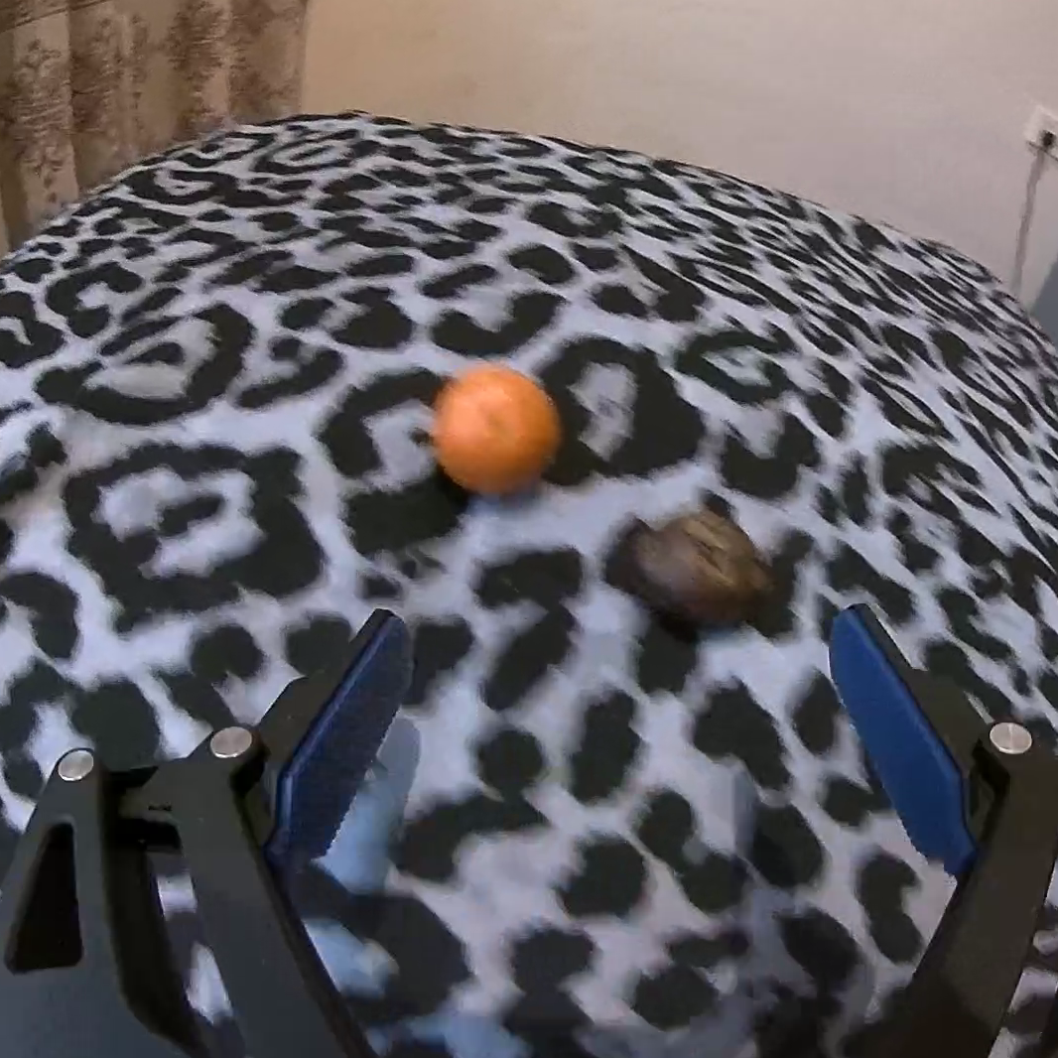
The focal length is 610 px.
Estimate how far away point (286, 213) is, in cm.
28.4
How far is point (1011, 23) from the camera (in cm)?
80.4
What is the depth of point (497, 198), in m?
0.334
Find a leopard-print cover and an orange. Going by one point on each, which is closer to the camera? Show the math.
Leopard-print cover: at (143, 476), depth: about 15.8 cm
Orange: at (496, 423), depth: about 18.0 cm
Compare the depths: 15.8 < 18.0
Closer to the camera: leopard-print cover
